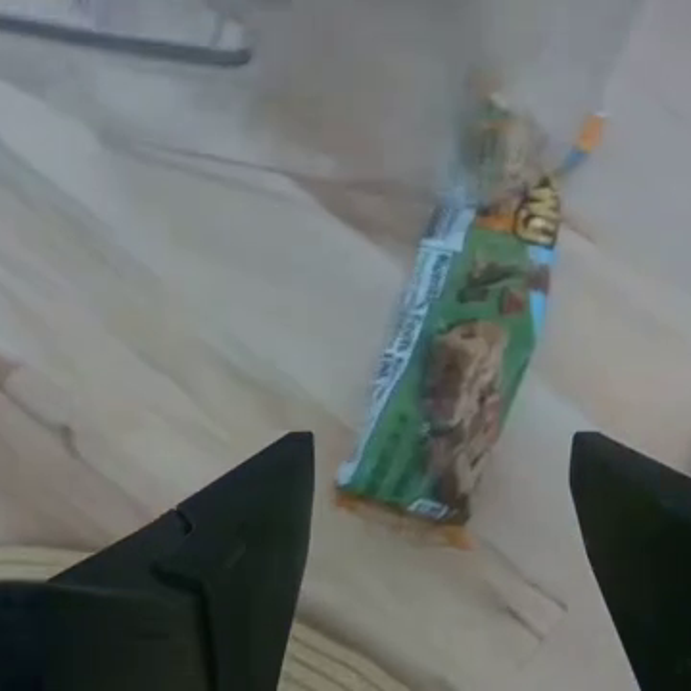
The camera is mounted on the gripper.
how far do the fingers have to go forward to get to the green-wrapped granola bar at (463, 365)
Looks like 51 mm.
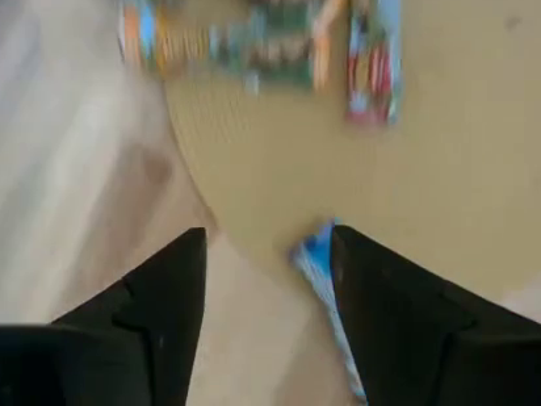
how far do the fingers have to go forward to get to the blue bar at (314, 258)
Looks like 147 mm.
